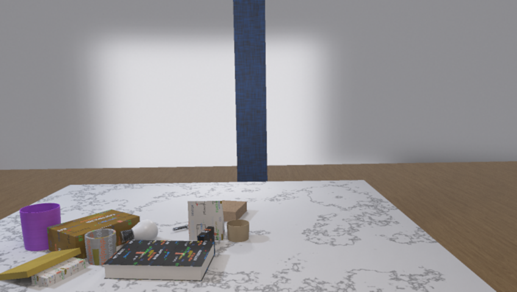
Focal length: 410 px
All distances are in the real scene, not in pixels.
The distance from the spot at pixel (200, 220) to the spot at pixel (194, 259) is 18.1 centimetres.
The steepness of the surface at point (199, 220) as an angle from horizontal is 90°.
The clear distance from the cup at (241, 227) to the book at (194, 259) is 7.6 centimetres.
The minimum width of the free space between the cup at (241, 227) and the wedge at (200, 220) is 0.9 centimetres.
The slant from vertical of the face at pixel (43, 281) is 0°.
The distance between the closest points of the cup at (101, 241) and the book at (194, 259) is 1.5 centimetres.
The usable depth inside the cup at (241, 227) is 3.5 centimetres.
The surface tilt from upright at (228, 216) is 0°.
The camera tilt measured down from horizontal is 8°.
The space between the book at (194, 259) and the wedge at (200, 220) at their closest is 7.7 centimetres.
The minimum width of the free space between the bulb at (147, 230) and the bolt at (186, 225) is 5.9 centimetres.
